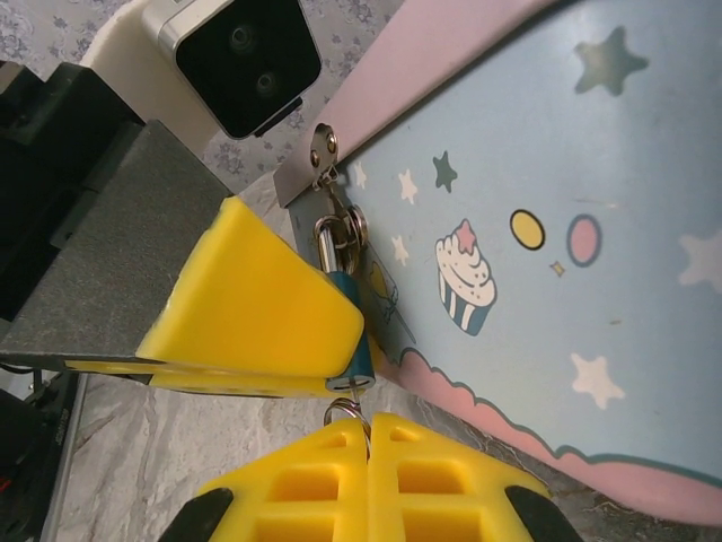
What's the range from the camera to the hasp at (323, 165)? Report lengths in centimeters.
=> Approximately 11.4 cm.
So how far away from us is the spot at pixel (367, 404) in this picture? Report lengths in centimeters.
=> It's 23.9 cm away.
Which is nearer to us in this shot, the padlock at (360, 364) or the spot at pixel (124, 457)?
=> Going with the padlock at (360, 364).
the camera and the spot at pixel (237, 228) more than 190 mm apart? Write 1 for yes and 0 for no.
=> 0
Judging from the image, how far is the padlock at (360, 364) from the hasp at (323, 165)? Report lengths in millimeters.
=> Looks like 52 mm.
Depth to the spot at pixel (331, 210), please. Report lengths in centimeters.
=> The depth is 11.4 cm.
